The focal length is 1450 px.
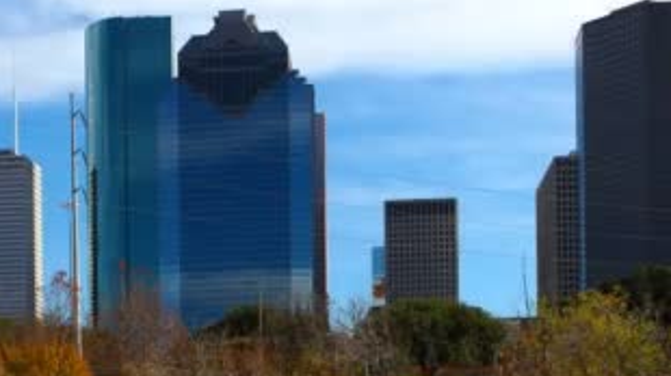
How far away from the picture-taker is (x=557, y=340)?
46.6 m

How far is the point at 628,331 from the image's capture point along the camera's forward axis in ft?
160

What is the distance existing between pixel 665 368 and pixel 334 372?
1258 centimetres

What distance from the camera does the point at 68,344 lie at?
7418 cm

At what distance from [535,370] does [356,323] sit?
17.3 meters

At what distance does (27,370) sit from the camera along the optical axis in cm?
6802

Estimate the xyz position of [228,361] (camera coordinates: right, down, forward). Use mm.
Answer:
(-4859, 7901, 65325)

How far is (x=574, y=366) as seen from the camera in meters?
45.9

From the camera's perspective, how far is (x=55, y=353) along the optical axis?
68.9m

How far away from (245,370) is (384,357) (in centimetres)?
837

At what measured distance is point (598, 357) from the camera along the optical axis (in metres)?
46.2

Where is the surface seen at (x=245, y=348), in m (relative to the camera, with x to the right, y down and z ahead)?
(-4.93, 8.85, 79.13)

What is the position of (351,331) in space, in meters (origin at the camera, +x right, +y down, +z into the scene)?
(0.68, 6.02, 60.46)

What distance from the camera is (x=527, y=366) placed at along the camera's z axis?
153 ft

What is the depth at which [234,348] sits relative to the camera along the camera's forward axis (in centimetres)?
7718
